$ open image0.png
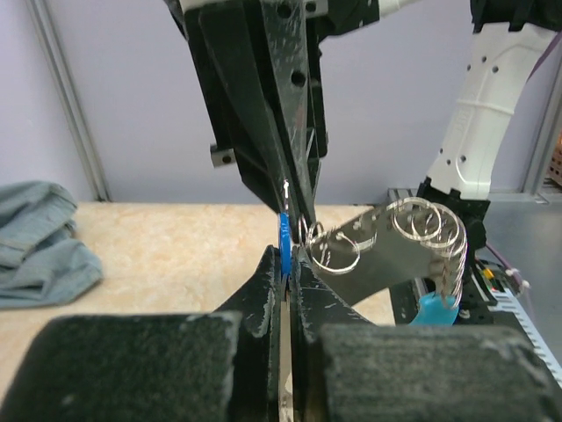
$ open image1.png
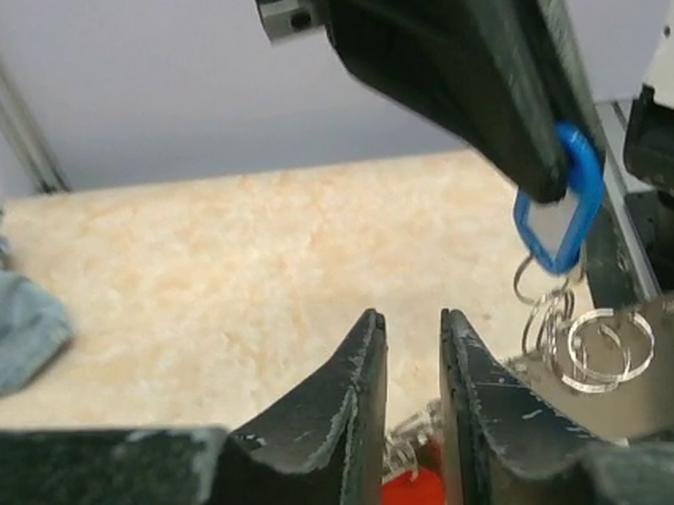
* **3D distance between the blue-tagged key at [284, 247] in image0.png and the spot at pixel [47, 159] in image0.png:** 82.4 cm.
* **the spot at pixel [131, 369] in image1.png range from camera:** 54.3 cm.
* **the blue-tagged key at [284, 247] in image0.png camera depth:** 12.5 cm.
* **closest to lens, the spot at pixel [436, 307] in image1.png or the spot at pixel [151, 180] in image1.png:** The spot at pixel [436, 307] in image1.png.
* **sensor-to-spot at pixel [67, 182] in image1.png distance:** 93.7 cm.
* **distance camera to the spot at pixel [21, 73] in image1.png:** 83.9 cm.
